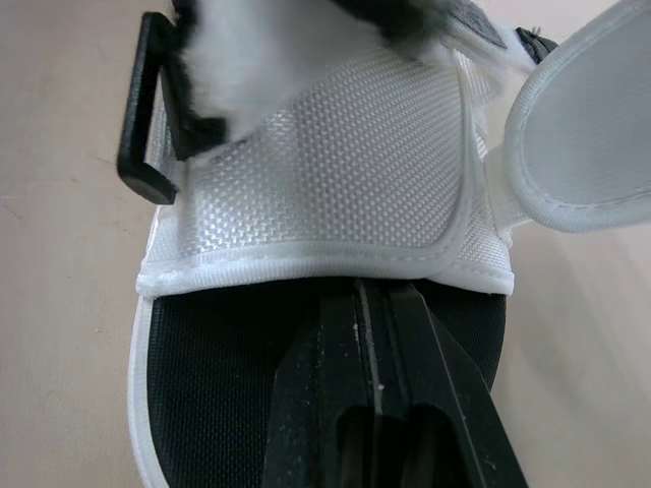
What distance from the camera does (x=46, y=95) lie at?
12.8 cm

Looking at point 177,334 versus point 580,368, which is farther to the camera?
point 580,368

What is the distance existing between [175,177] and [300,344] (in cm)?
3.9

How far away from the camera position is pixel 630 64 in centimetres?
8.6

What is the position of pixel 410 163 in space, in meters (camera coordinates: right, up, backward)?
(0.019, 0.018, -0.088)

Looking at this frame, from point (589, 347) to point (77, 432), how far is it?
0.18 meters

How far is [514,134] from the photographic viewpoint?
0.353 ft

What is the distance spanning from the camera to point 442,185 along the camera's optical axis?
3.75 inches

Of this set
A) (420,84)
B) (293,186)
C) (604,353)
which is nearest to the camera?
(293,186)

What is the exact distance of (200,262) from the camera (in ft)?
0.24

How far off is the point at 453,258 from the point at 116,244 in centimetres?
9.2

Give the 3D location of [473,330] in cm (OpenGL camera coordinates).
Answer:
(3.9, -2.2, -10.5)

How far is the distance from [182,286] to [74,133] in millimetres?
85

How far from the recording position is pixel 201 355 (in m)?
0.08

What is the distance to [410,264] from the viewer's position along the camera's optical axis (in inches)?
3.31

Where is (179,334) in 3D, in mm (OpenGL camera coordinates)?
(-30, -18, -81)

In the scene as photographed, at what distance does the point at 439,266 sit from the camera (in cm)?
8.9

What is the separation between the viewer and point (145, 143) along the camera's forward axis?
66 mm

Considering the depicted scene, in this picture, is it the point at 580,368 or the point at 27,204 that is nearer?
the point at 27,204

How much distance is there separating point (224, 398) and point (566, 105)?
0.343 ft

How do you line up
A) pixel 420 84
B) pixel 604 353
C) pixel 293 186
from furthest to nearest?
pixel 604 353
pixel 420 84
pixel 293 186

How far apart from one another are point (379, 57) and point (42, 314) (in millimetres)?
103

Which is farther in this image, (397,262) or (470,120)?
(470,120)
